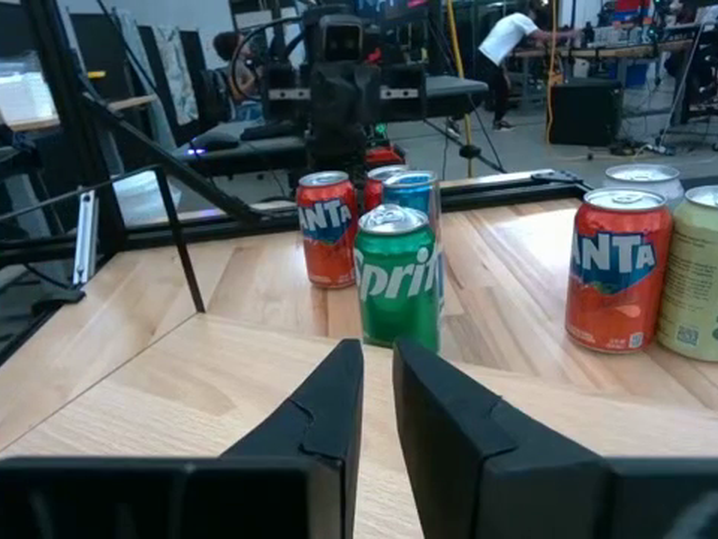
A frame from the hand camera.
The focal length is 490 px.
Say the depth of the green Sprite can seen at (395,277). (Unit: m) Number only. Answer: 0.346
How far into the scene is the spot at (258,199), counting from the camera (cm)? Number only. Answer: 100.3
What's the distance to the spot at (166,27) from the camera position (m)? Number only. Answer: 4.117
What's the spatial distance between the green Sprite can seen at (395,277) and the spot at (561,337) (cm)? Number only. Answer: 17.5
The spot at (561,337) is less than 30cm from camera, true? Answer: No.
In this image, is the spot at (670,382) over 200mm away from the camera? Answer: Yes.
